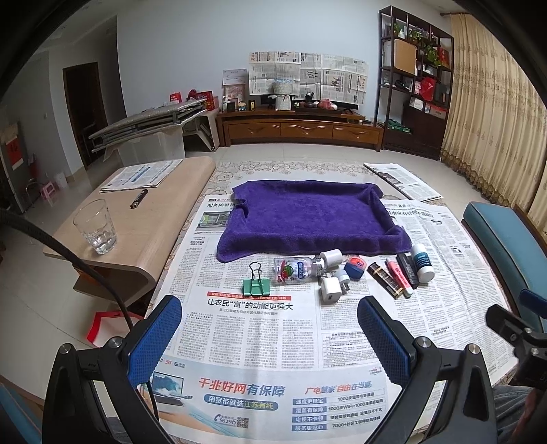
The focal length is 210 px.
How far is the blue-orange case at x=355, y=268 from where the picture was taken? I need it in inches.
13.0 inches
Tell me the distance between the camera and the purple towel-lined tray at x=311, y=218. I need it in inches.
18.0 inches
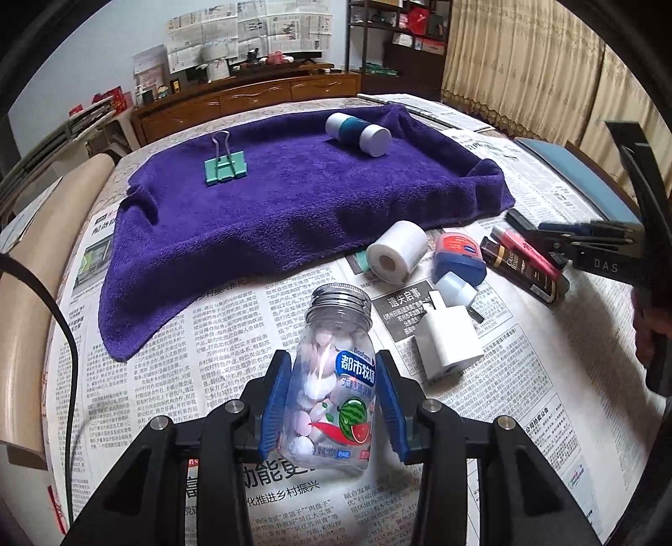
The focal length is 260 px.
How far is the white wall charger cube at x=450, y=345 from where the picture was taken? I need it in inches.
4.3 inches
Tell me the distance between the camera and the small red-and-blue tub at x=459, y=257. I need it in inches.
5.8 inches
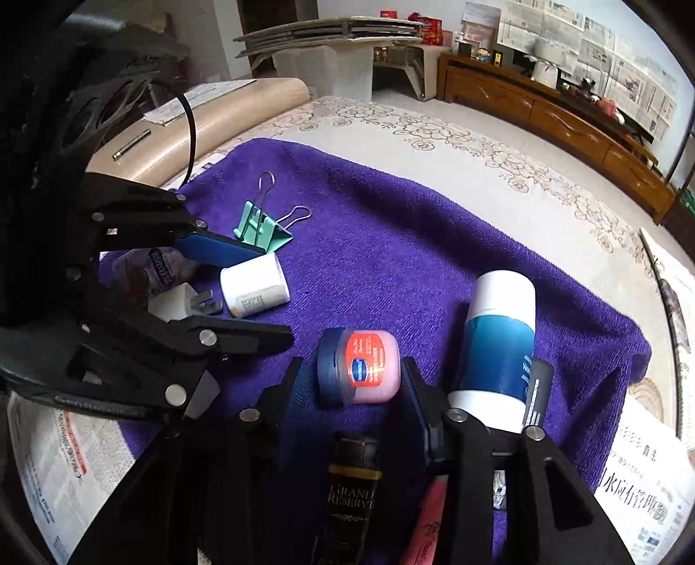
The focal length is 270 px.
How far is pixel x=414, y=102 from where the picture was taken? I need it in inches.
55.1 inches
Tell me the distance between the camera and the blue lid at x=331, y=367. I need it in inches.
4.3 inches
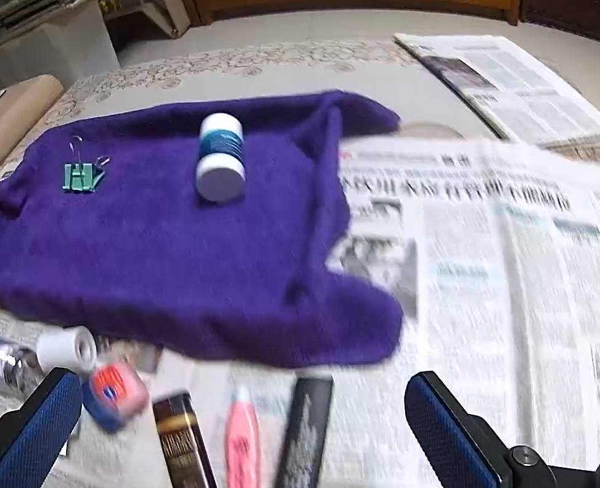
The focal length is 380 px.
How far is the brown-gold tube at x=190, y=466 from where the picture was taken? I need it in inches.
6.4 inches
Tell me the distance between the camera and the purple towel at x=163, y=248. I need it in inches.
10.4 inches
